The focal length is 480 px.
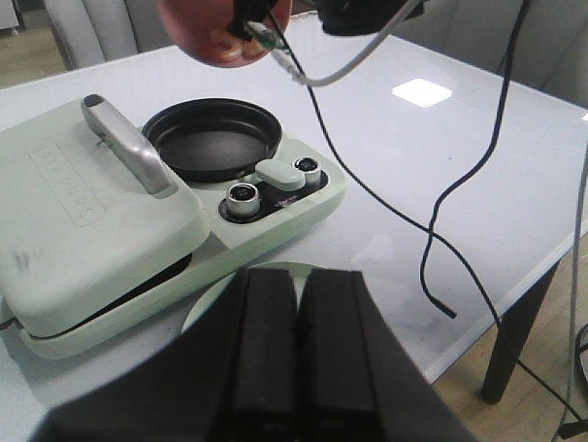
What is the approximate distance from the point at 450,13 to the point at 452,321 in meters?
0.86

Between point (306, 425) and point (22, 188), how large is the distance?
0.44 m

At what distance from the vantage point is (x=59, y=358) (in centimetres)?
39.4

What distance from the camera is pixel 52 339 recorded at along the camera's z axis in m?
0.38

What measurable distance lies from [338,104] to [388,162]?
0.18 meters

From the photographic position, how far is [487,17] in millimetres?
1030

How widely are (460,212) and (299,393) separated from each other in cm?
56.1

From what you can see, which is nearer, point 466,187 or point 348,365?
point 348,365

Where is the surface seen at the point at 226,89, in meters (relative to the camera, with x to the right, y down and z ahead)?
(-0.119, -0.231, 0.833)

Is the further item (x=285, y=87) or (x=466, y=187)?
(x=285, y=87)

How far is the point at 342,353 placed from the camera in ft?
0.26

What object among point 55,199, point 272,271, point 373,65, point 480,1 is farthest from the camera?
point 480,1

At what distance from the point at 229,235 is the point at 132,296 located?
10.7cm

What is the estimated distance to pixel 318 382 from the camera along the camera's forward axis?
0.235 feet

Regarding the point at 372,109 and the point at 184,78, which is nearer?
the point at 372,109

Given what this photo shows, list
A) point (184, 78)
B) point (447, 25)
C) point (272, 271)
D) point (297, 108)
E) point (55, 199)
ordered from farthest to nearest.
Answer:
point (447, 25)
point (184, 78)
point (297, 108)
point (55, 199)
point (272, 271)

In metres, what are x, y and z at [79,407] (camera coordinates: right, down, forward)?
(-0.027, 0.023, 0.063)

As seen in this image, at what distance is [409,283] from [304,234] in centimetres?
13.1

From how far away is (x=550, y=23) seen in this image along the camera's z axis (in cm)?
91.9

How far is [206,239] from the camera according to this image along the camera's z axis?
46.3 centimetres

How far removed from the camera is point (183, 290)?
44.3 cm

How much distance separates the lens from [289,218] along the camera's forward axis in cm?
49.4

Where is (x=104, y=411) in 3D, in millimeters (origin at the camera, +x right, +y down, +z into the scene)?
(-24, 24, 62)
